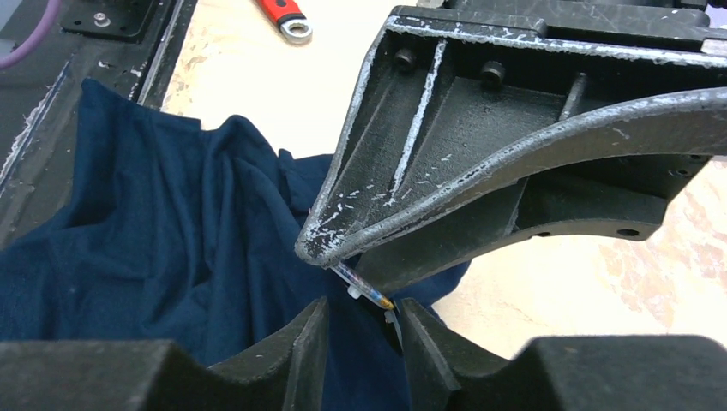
the depth at the thin disc at pixel (364,289), in centimetres? Digits only.
15
How far does the camera sit from the spot at (20,148), in centimetres? Digits only.
29
Report the point-to-point distance between the thin disc at pixel (364,289) and the spot at (185,236). Measure in centimetres. Digits only.
16
Please determine how far apart the spot at (273,236) and the spot at (120,191) are. Measure in centimetres. Digits only.
13
Quick one: depth of the spot at (171,73), in centimetres? Digits only.
36
